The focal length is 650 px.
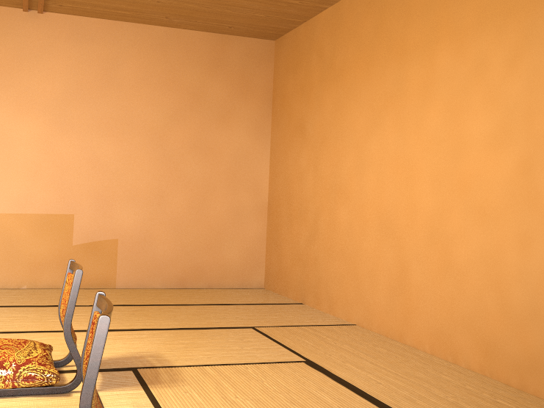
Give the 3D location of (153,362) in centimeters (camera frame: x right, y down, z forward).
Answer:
(-63, 84, 339)

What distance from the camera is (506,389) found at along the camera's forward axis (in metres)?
3.24

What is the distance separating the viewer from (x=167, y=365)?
3347 mm

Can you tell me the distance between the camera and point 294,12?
222 inches

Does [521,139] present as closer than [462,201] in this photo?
Yes

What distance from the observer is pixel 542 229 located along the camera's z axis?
3.17 m

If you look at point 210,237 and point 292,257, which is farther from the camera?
point 210,237

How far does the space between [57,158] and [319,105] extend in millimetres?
2411

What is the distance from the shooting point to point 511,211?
3.37 metres

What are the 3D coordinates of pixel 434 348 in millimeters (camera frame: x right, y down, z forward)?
(968, 863, 3912)

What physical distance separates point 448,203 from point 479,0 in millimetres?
1132

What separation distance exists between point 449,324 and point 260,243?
9.99 ft

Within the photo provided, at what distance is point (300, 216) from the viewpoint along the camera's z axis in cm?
584

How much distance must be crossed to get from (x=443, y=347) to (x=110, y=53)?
4.01 meters

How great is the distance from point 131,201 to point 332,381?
3468mm

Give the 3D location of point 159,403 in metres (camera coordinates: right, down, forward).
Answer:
(-0.48, 0.84, 2.70)

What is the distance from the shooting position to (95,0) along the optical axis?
545cm

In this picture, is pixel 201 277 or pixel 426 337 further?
pixel 201 277

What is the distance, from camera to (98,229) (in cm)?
601

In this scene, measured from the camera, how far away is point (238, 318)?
4.84 m

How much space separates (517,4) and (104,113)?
12.5 ft

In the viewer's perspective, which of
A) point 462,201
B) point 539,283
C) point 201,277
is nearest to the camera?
point 539,283

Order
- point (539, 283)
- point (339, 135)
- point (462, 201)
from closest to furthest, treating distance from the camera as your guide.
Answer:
point (539, 283) < point (462, 201) < point (339, 135)
